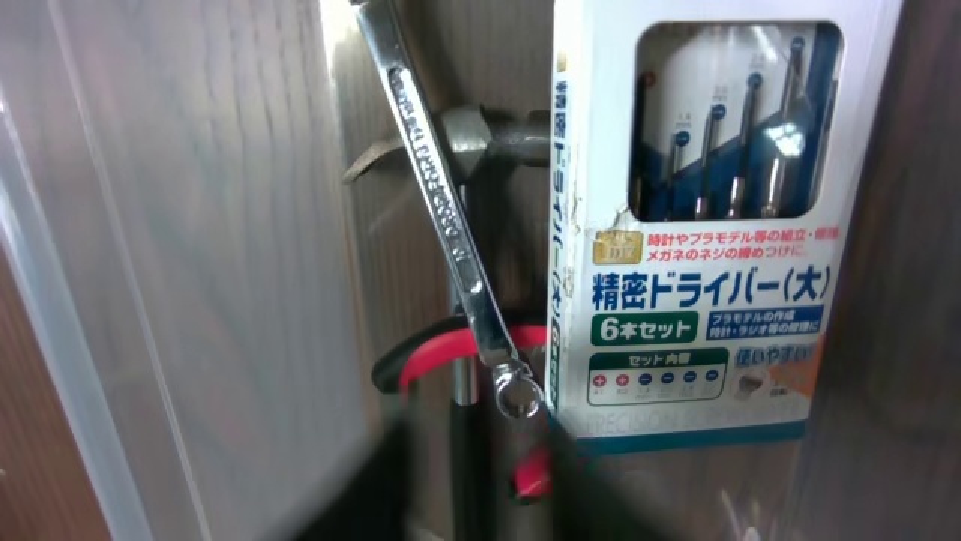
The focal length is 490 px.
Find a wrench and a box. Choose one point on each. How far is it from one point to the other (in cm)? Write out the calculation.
Wrench: at (443, 196), depth ~ 14.1 cm
Box: at (706, 226), depth ~ 12.2 cm
Offset across the image ~ 6.8 cm
Depth offset = 14.1 - 12.2 = 1.9 cm
Distance = sqrt(offset across the image**2 + depth offset**2) = sqrt(6.8**2 + 1.9**2) = 7.1 cm
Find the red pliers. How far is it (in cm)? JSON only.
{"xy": [428, 358], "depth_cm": 15.6}
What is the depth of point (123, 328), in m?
0.211
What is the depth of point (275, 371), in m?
0.205
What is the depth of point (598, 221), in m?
0.121
